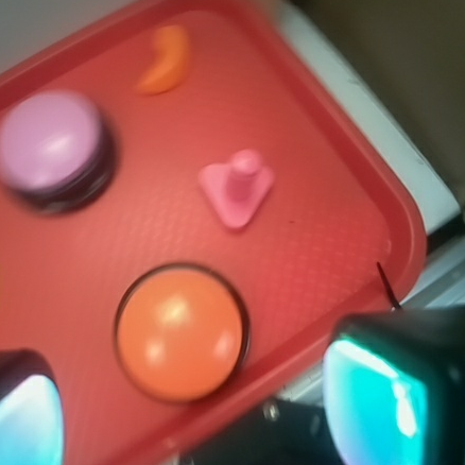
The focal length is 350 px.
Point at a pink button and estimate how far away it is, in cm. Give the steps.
Pixel: (47, 139)
Endpoints: (4, 183), (88, 99)
Apparent span = √((88 − 4)² + (183 − 99)²) = 119 px
True span ≈ 8.0 cm
Depth = focal length × true span / apparent span = 350 × 8.0 / 119 = 23.5 cm
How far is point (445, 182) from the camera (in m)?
0.258
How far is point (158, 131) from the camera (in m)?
0.270
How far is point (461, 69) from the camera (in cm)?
20.9
